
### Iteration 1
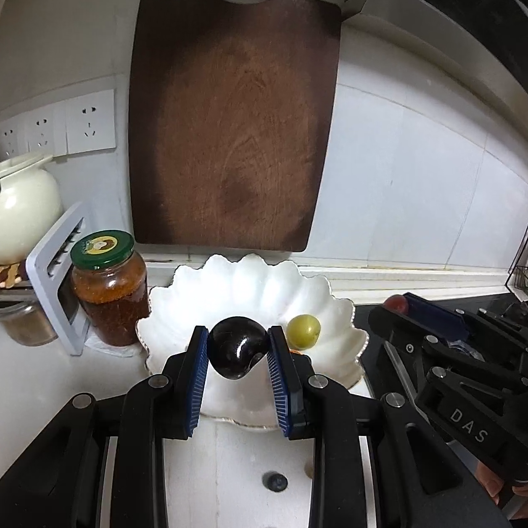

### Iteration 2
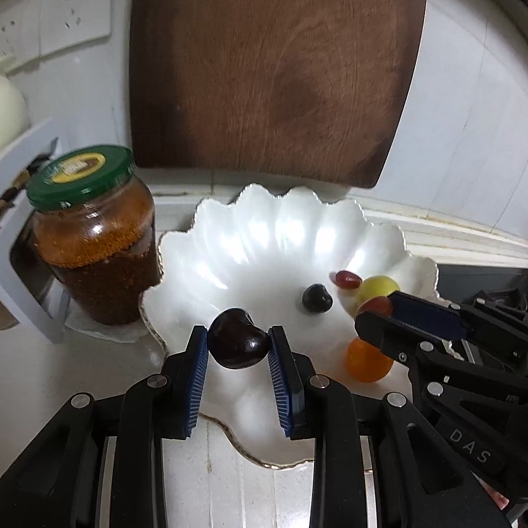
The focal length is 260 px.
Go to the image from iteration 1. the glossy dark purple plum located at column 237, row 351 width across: 2.9 cm.
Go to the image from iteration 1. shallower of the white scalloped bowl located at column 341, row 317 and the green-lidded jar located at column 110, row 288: The green-lidded jar.
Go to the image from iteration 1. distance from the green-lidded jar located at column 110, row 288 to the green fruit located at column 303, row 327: 24.6 cm.
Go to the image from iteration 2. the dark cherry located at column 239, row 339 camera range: 11.0 cm.
